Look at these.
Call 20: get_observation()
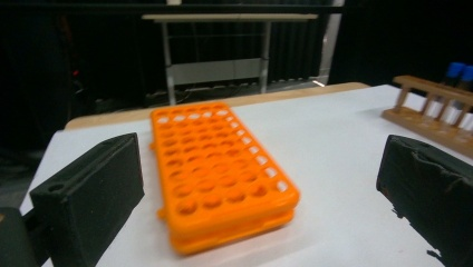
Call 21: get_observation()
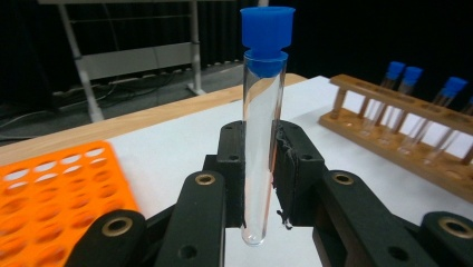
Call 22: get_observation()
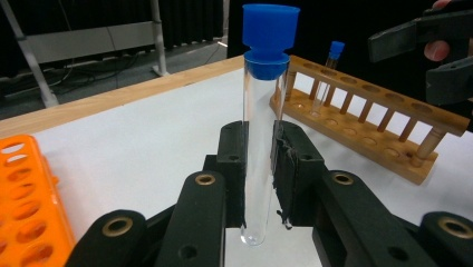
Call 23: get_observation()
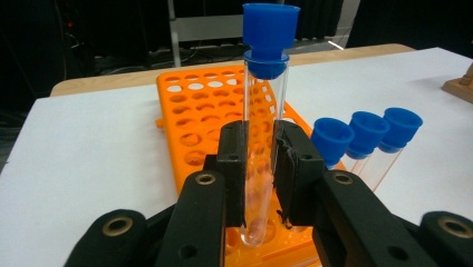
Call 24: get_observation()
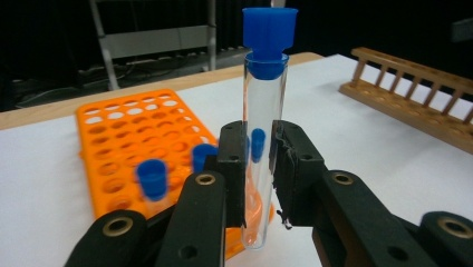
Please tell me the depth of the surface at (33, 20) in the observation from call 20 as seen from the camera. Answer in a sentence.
The z-distance from the camera to the surface at (33, 20) in the observation from call 20 is 107.2 cm.

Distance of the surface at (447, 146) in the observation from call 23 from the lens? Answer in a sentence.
Seen from the camera, the surface at (447, 146) in the observation from call 23 lies at a depth of 28.4 cm.

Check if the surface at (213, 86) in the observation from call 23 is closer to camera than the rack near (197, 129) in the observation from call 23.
No.

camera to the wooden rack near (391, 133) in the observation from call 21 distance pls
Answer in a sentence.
The distance between the lens and the wooden rack near (391, 133) in the observation from call 21 is 38.3 cm.

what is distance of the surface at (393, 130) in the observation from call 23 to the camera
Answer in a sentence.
The z-distance from the camera to the surface at (393, 130) in the observation from call 23 is 11.5 cm.

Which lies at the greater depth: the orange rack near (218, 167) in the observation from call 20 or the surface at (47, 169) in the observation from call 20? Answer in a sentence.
Checking the orange rack near (218, 167) in the observation from call 20 against the surface at (47, 169) in the observation from call 20, the farther from the camera turns out to be the surface at (47, 169) in the observation from call 20.

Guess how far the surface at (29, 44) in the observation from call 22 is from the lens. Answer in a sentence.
The distance between the lens and the surface at (29, 44) in the observation from call 22 is 127.9 cm.

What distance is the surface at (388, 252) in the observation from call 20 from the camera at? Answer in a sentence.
The picture puts the surface at (388, 252) in the observation from call 20 at a depth of 23.1 cm.

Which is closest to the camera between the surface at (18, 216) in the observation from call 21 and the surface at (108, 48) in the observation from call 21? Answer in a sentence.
Between the surface at (18, 216) in the observation from call 21 and the surface at (108, 48) in the observation from call 21, the one more in the foreground is the surface at (18, 216) in the observation from call 21.

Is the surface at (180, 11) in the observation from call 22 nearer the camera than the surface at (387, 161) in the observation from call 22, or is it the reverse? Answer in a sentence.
Between the surface at (180, 11) in the observation from call 22 and the surface at (387, 161) in the observation from call 22, the lens is nearest to the surface at (387, 161) in the observation from call 22.

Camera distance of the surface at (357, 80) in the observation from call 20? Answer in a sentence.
The estimated depth of the surface at (357, 80) in the observation from call 20 from the camera is 144.5 cm.

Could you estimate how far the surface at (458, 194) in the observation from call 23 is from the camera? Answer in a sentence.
Measured from the camera, the surface at (458, 194) in the observation from call 23 is 22.9 cm away.

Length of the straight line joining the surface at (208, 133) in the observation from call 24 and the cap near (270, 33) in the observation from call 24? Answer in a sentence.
The vector from the surface at (208, 133) in the observation from call 24 to the cap near (270, 33) in the observation from call 24 has a length of 21.0 cm.

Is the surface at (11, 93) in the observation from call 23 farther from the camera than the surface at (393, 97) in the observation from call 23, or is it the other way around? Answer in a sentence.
Checking the surface at (11, 93) in the observation from call 23 against the surface at (393, 97) in the observation from call 23, the farther from the camera turns out to be the surface at (11, 93) in the observation from call 23.

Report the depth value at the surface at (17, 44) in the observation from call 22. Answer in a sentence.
From the lens, the surface at (17, 44) in the observation from call 22 is about 158.8 cm away.

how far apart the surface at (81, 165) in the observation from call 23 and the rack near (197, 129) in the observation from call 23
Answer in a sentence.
The surface at (81, 165) in the observation from call 23 and the rack near (197, 129) in the observation from call 23 sit about 12.6 cm from each other.

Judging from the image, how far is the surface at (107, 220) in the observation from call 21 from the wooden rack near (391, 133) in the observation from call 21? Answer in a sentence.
Measured in 3D, the distance from the surface at (107, 220) in the observation from call 21 to the wooden rack near (391, 133) in the observation from call 21 is 42.7 cm.

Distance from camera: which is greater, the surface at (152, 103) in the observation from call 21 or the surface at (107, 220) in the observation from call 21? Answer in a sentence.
As for the surface at (152, 103) in the observation from call 21 and the surface at (107, 220) in the observation from call 21, the farther away is the surface at (152, 103) in the observation from call 21.

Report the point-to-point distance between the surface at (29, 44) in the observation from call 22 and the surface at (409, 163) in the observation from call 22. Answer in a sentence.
A straight line from the surface at (29, 44) in the observation from call 22 to the surface at (409, 163) in the observation from call 22 would be 171.9 cm long.

